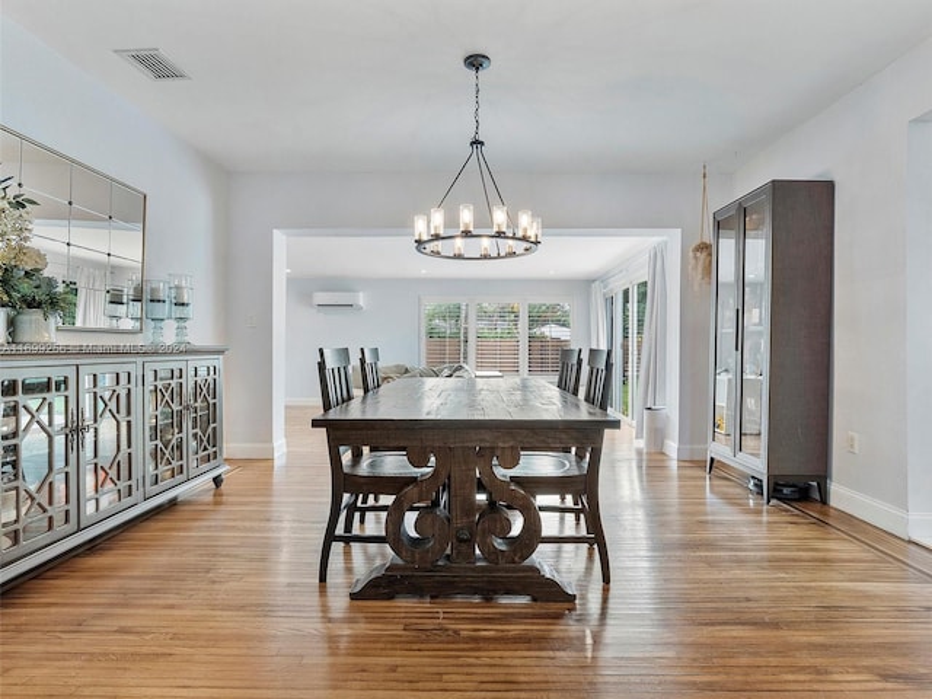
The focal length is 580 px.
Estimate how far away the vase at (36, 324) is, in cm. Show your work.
Edge pixels: (13, 326), (56, 326)
Real span ~ 18.2 cm
Span in the image = 56 - 13 = 43 px
Distance = focal length * real span / span in the image = 580 * 18.2 / 43 = 245.5 cm
